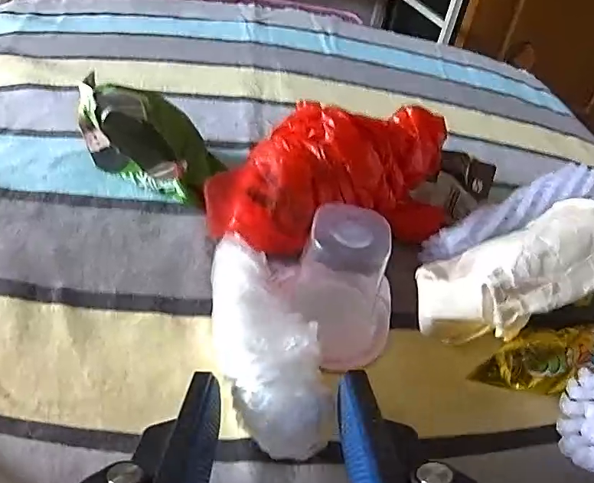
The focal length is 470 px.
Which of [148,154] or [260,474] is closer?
[260,474]

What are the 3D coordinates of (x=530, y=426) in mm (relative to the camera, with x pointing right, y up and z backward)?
(85, -66, -146)

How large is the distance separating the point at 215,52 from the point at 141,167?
0.610 ft

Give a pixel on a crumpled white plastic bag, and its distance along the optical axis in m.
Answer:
(265,342), 0.124 m

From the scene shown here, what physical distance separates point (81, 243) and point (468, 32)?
125.3 centimetres

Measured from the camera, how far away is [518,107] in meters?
0.37

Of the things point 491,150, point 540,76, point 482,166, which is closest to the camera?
point 482,166

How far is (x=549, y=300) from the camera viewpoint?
136mm

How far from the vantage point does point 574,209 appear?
0.17 m

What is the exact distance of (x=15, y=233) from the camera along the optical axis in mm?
162

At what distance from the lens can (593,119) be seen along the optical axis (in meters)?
1.45

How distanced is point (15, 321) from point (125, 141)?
0.07 meters

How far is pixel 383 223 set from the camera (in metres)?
0.14

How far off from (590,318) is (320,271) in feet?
0.43

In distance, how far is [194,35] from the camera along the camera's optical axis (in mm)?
335

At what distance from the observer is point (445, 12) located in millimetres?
1053

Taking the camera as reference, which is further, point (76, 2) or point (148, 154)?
point (76, 2)

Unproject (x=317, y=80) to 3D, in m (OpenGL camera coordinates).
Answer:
(0.014, 0.110, -0.310)
